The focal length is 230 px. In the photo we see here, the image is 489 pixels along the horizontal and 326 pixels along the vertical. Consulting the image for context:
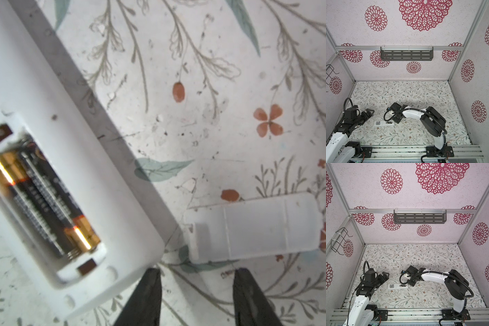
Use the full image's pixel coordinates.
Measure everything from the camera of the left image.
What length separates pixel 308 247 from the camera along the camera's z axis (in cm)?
10.1

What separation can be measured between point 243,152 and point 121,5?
8.0 centimetres

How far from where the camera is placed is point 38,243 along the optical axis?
0.099 metres

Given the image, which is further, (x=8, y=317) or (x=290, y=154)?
(x=8, y=317)

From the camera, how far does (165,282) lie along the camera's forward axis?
0.115 metres

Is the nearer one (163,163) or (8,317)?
(163,163)

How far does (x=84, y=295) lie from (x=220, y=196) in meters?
0.065

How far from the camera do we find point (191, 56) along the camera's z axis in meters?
0.097

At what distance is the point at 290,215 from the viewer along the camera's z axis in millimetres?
100

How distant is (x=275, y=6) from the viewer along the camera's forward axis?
89 millimetres

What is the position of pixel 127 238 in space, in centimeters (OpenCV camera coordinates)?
(-1.3, 2.7, 9.3)

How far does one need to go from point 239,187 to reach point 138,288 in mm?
55

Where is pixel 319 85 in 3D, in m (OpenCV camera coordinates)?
(0.069, -0.032, 0.090)

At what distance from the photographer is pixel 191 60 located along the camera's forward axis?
3.84 inches

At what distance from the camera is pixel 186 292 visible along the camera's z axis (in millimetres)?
114

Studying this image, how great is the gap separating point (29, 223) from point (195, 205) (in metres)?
0.066
